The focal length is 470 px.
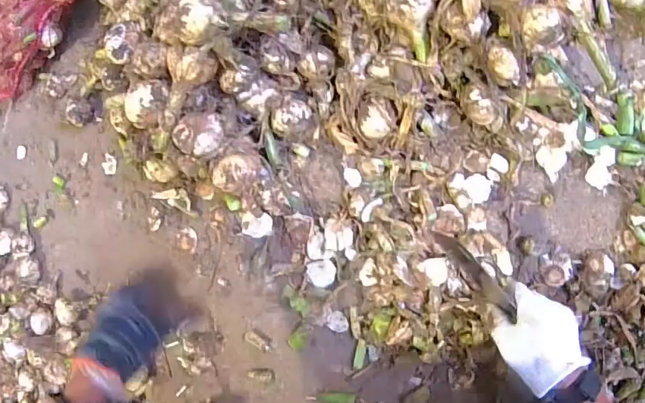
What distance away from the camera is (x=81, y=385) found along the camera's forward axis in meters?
0.342

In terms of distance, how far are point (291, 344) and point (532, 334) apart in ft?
1.115

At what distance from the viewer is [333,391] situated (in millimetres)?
609

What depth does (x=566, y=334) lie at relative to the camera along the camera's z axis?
0.401 metres

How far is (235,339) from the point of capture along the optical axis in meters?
0.656

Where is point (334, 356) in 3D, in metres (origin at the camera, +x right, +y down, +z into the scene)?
(0.015, 0.208, 0.608)

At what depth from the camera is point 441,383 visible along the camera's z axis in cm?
56.6

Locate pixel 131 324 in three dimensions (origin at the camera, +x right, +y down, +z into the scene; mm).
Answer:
(-177, 107, 394)

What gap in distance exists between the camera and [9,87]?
2.396 feet

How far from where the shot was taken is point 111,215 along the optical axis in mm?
734

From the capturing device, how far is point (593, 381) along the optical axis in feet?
1.218

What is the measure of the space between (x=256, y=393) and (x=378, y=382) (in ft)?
0.624

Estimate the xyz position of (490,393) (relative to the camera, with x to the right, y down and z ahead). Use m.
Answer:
(0.221, 0.247, 0.545)

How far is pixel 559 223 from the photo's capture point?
1.722 feet
